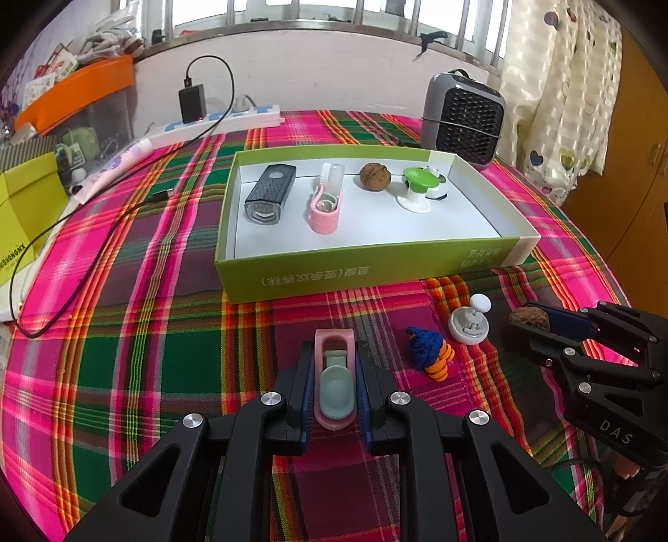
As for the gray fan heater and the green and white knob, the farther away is the gray fan heater.
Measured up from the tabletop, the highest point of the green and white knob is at 3.3 cm.
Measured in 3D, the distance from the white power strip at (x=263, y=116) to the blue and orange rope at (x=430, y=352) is 40.7 cm.
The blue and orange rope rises 1.7 cm from the tabletop.
